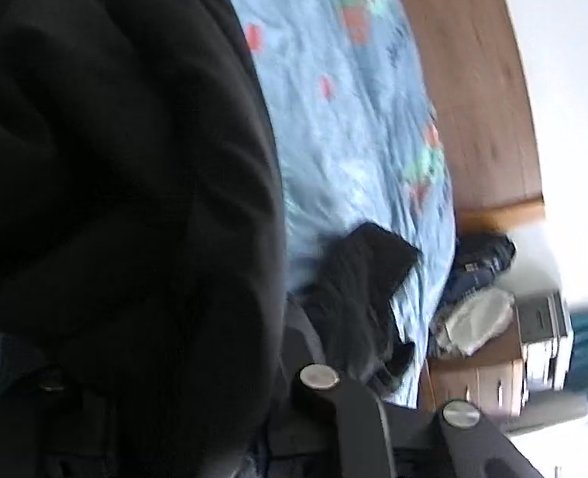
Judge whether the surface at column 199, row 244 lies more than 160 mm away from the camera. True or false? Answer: false
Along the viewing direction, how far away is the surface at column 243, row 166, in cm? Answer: Estimated at 7.4 cm.
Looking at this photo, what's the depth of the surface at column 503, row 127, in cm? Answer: About 162.4 cm from the camera.
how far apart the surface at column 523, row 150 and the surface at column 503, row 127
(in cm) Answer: They're about 13.8 cm apart.
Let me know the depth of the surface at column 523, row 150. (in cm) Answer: 166.8 cm or so.
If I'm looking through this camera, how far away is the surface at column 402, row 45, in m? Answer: Maybe 1.289 m.
